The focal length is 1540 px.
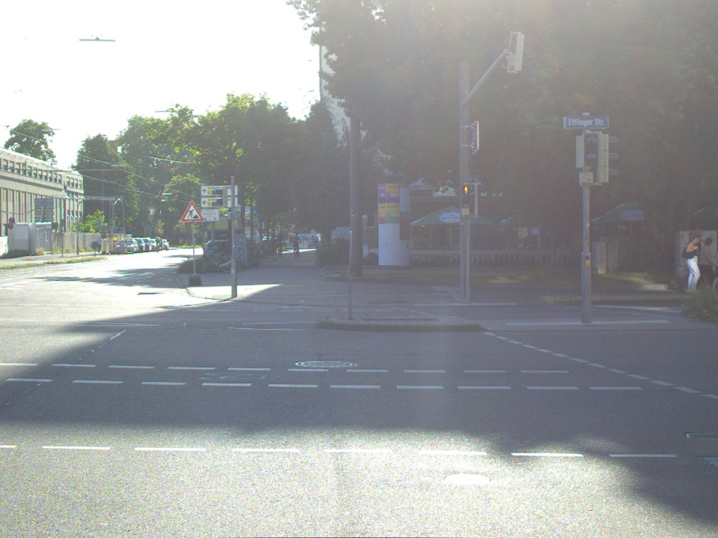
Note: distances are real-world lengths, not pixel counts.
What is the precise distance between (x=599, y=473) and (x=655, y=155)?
3320 cm

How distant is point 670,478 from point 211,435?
382 cm

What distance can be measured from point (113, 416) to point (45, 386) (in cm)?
257

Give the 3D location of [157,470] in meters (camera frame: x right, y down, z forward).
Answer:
(-1.37, 1.37, 10.45)

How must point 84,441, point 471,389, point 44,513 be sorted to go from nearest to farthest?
point 44,513
point 84,441
point 471,389

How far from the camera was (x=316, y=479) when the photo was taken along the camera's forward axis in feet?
33.3

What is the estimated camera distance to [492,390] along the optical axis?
1636 centimetres

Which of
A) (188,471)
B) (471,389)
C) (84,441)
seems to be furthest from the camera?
(471,389)

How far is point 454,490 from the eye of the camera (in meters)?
9.87

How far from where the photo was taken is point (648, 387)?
655 inches

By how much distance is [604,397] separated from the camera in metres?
15.7

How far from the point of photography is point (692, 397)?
15707mm

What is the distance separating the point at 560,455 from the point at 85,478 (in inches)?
143

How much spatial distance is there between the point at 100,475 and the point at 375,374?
815 centimetres

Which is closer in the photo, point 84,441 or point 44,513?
point 44,513

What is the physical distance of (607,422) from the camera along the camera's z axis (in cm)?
1371

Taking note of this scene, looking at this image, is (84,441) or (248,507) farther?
(84,441)

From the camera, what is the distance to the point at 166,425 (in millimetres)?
12985

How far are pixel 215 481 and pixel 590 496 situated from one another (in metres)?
2.43

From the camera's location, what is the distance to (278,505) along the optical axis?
29.9 feet

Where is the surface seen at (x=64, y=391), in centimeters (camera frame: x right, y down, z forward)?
(-296, 122, 1545)

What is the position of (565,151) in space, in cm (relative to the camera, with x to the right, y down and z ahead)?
(584, -331, 4355)

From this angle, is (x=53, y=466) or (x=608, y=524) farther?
(x=53, y=466)
